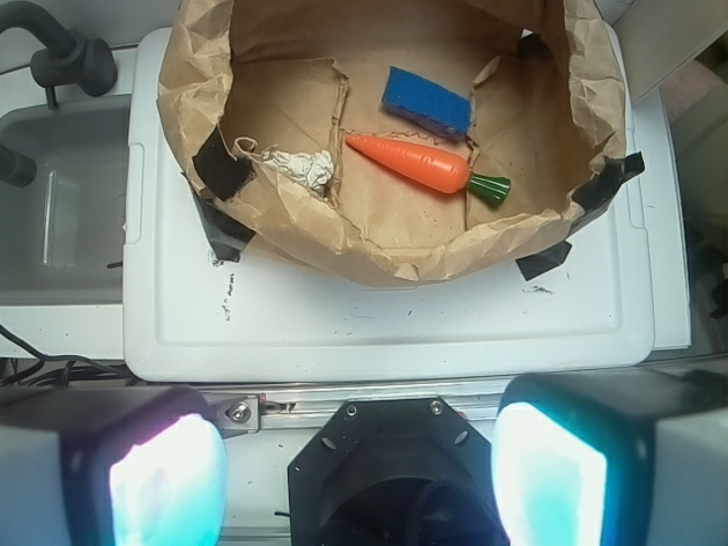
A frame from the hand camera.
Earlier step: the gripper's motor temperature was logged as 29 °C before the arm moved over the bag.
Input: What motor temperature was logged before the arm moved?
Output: 29 °C
Input: Kindly provide the distance between the surface at 65,87 and the carrot at pixel 416,164. Use millimeters. A rough figure will do.
Output: 329
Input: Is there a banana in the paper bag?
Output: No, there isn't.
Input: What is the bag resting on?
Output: It is resting on a white plastic lid or board beside a grey sink.
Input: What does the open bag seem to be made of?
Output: It seems to be made of brown paper.
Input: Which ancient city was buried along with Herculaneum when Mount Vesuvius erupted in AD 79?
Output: Pompeii
